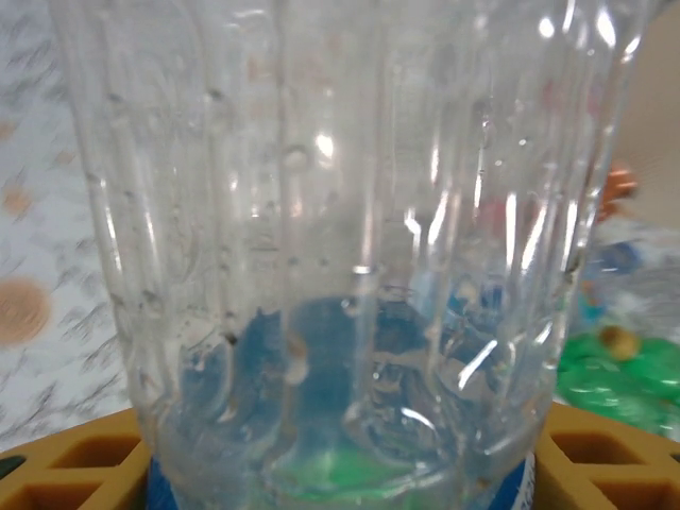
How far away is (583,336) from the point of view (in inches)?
13.82

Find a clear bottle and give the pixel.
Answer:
(340, 233)

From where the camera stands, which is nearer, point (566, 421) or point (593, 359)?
point (566, 421)

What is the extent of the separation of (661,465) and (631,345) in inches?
15.17

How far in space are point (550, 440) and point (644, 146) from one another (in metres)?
0.461

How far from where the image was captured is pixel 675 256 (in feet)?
1.644

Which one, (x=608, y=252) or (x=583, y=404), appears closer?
(x=583, y=404)

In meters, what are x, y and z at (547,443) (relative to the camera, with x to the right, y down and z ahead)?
(0.034, 0.030, 0.065)

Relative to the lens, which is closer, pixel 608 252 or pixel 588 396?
pixel 588 396

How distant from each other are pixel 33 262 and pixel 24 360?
5.8cm

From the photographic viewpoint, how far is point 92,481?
0.058 m

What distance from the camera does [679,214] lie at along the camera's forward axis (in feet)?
1.500

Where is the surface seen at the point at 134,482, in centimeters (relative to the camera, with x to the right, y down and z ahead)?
(-2.9, 3.3, 5.9)

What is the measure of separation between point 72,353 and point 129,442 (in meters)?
0.219

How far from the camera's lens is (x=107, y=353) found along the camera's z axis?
0.843 feet

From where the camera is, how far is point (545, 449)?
64 mm

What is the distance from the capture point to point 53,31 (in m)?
0.286

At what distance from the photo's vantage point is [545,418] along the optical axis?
74 mm
